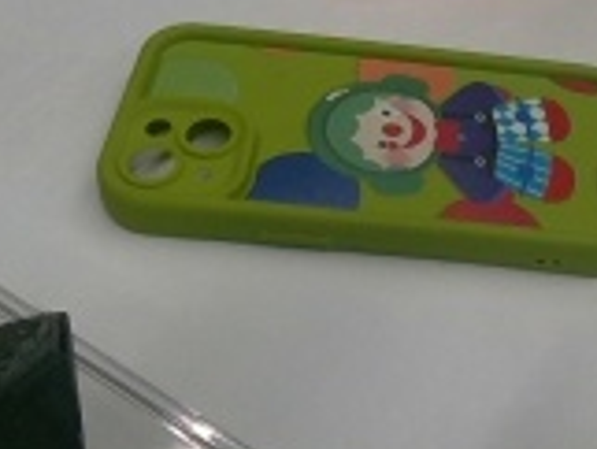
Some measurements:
the spot at pixel x=27, y=302 depth estimate = 8.3 inches.
deeper of the spot at pixel x=446, y=324 and the spot at pixel x=446, y=98 = The spot at pixel x=446, y=98.
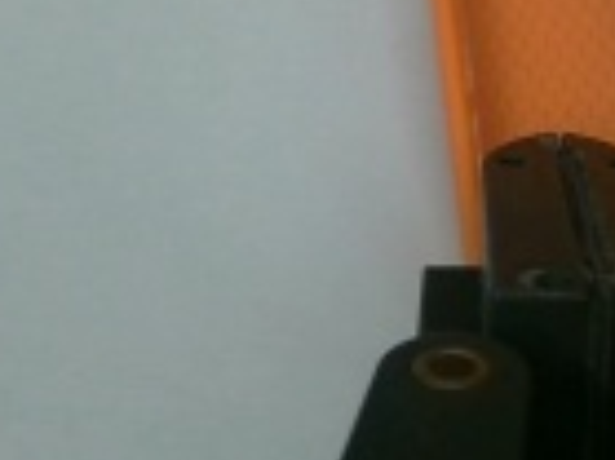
the spot at pixel x=462, y=258 depth estimate = 4.4 inches.
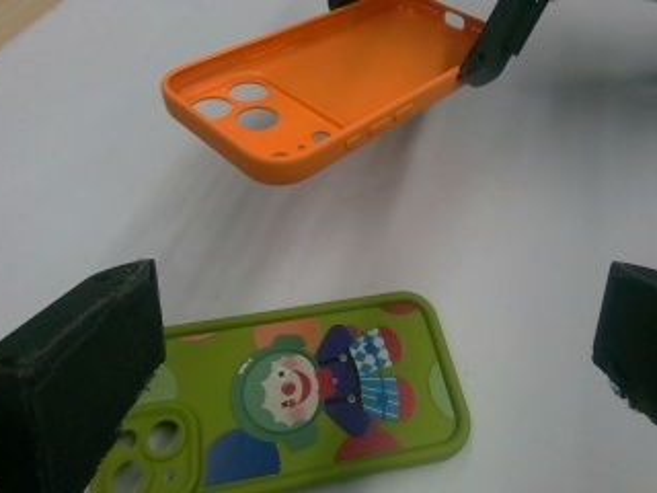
the spot at pixel x=337, y=383 depth estimate = 7.5 inches.
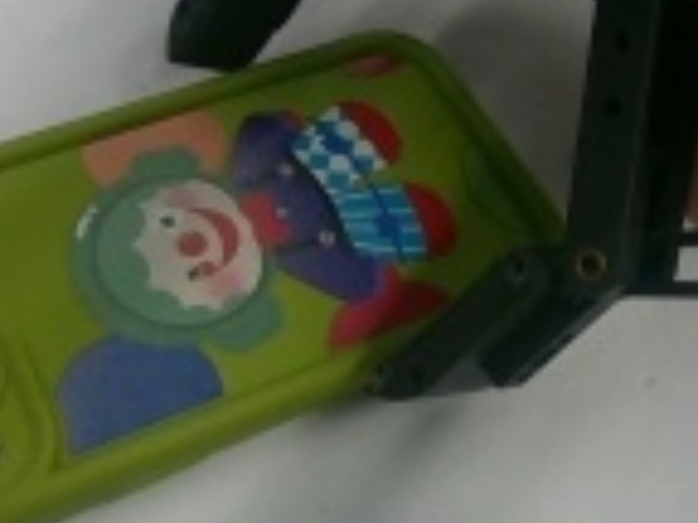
the spot at pixel x=269, y=297 depth estimate = 8.0 inches.
